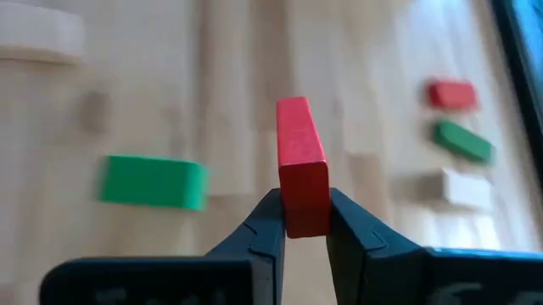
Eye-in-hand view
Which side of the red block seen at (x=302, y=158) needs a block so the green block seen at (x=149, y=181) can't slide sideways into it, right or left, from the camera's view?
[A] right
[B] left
[B]
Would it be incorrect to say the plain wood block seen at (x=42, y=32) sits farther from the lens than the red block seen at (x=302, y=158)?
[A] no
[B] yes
[A]
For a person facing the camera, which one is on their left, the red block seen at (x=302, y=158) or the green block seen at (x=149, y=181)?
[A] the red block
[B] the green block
[A]
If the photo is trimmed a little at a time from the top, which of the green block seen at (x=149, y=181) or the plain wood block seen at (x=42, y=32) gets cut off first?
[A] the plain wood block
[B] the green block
[A]
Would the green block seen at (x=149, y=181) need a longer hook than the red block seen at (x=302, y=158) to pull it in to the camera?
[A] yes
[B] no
[A]
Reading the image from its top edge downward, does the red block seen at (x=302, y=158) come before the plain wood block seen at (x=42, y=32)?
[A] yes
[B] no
[B]
